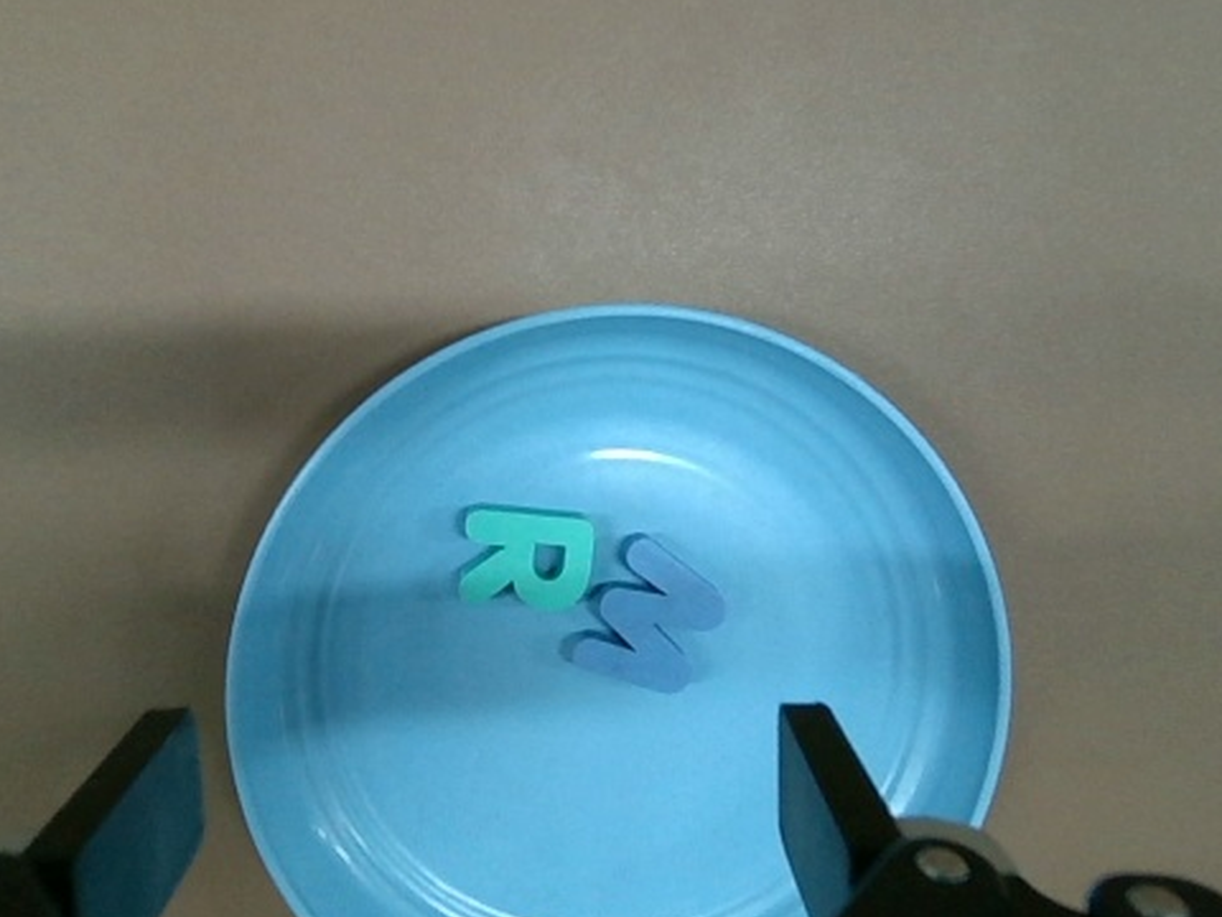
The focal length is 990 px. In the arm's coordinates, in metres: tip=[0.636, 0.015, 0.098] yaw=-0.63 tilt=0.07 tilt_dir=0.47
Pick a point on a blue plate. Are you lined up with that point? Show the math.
Blue plate: at (467, 796)
Going straight down, the gripper lands at: (499, 571)
Error right in the picture ≈ -0.010 m
Error up in the picture ≈ -0.063 m
Picture right, in the arm's axes = (cos(yaw), sin(yaw)) = (cos(-0.63), sin(-0.63)) = (0.808, -0.589)
Picture up, in the arm's axes = (-sin(yaw), cos(yaw)) = (0.589, 0.808)
Move = error right × picture right + error up × picture up = -0.010 × (0.808, -0.589) + (-0.063) × (0.589, 0.808) = (-0.045, -0.045) m
Goal = tip + move = (0.636, 0.015) + (-0.045, -0.045) = (0.591, -0.030) m
Length of the move = √((-0.045)² + (-0.045)²) = 0.064 m
Lined up (within 0.02 m)? 0.064 ≥ 0.02, so no
